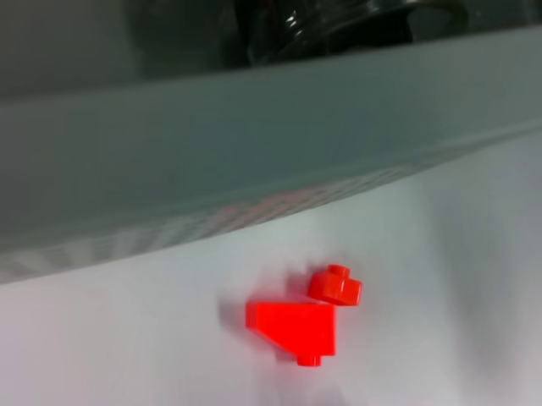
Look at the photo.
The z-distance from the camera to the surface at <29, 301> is 18 cm.
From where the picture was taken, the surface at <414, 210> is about 23 cm away.
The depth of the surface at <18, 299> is 18 cm.
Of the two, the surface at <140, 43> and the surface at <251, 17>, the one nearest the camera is the surface at <251, 17>.
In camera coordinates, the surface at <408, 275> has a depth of 22 cm.
